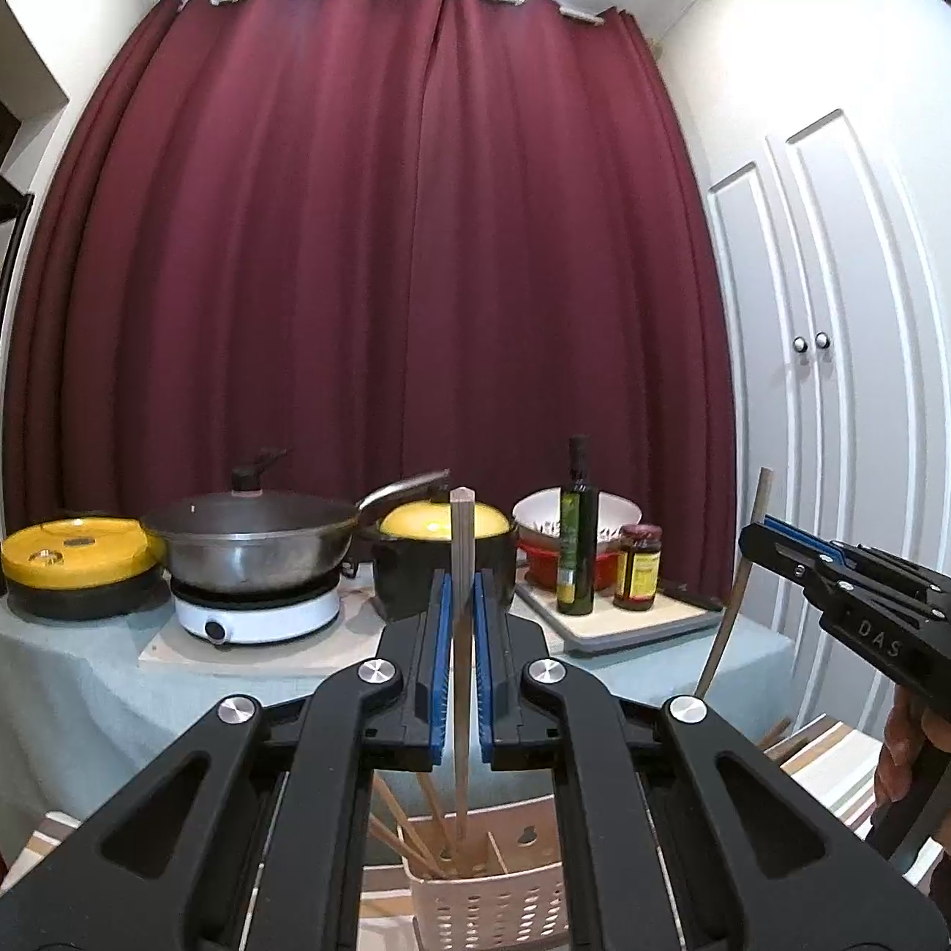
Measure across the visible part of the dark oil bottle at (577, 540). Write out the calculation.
Actual span ≈ 26.5 cm
Endpoints: (575, 614), (582, 435)
Apparent span = √((582 − 575)² + (614 − 435)²) = 179 px
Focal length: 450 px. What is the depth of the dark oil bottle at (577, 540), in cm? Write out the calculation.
Distance = focal length × actual span / apparent span = 450 × 26.5 / 179 = 66.6 cm
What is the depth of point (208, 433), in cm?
87.1
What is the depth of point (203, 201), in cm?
77.4
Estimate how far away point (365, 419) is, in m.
0.990
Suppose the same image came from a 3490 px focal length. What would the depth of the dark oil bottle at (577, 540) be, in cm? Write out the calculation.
Distance = focal length × actual span / apparent span = 3490 × 26.5 / 179 = 516.7 cm
